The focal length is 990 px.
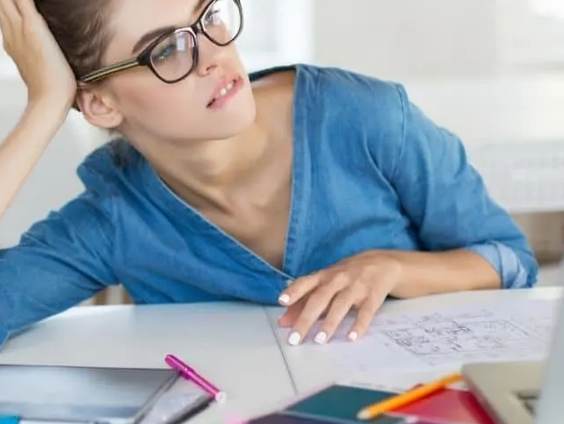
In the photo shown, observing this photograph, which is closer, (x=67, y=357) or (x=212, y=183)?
(x=67, y=357)

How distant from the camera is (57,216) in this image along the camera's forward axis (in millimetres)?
1297

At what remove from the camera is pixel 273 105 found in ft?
4.29

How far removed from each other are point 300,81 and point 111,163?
0.28 meters

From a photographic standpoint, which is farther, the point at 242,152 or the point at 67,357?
the point at 242,152

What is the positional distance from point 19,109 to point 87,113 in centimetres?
140

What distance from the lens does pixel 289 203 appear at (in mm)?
1288

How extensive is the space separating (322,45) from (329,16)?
8cm

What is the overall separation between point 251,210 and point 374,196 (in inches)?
6.4

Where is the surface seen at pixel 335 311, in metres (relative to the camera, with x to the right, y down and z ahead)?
(0.06, 0.10, 1.04)

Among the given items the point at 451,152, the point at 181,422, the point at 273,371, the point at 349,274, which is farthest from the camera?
the point at 451,152

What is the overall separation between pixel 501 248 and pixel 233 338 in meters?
0.44

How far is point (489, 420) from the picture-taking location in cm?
73

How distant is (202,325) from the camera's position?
1118mm

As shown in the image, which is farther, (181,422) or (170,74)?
(170,74)

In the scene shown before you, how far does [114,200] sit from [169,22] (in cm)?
27

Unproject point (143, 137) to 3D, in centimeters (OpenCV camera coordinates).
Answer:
(-18, -9, 126)

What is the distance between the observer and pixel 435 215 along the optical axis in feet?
4.23

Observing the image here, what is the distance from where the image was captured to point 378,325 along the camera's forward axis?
1065 millimetres

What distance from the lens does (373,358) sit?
3.01 ft

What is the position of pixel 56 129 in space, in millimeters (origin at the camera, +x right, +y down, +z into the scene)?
(-276, -101, 1208)

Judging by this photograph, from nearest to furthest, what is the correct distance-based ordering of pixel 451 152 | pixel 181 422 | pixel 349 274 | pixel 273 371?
pixel 181 422
pixel 273 371
pixel 349 274
pixel 451 152

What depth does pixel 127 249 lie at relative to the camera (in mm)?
1294
